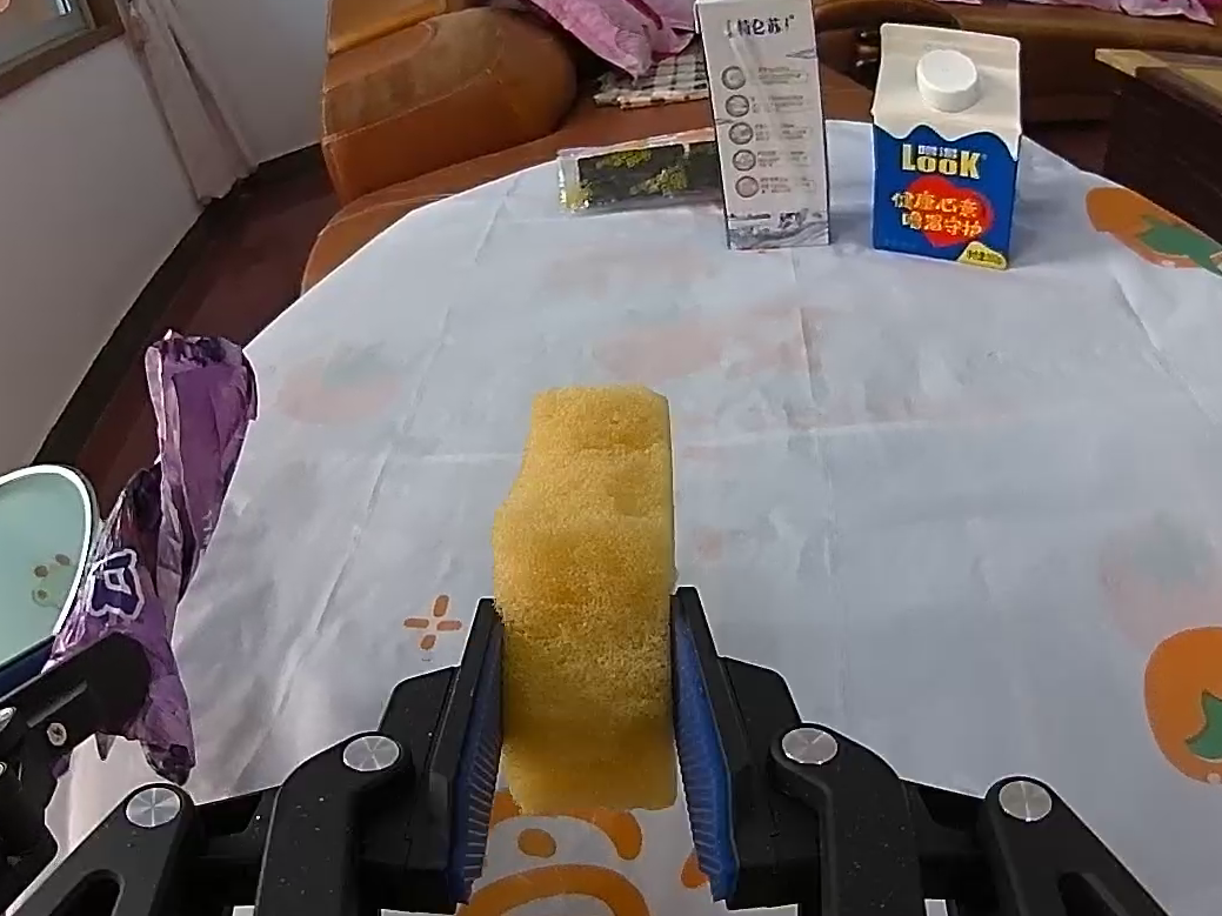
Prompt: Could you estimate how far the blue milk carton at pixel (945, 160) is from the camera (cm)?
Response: roughly 29.0 cm

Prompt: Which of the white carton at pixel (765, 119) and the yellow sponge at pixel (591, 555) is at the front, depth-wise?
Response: the yellow sponge

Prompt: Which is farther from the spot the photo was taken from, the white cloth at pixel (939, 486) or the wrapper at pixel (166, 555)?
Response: the white cloth

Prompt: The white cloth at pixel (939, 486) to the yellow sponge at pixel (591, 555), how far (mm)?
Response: roughly 159 mm

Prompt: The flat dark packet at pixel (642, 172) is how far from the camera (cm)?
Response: roughly 40.1 cm

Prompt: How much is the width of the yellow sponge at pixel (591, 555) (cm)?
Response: roughly 2.8 cm

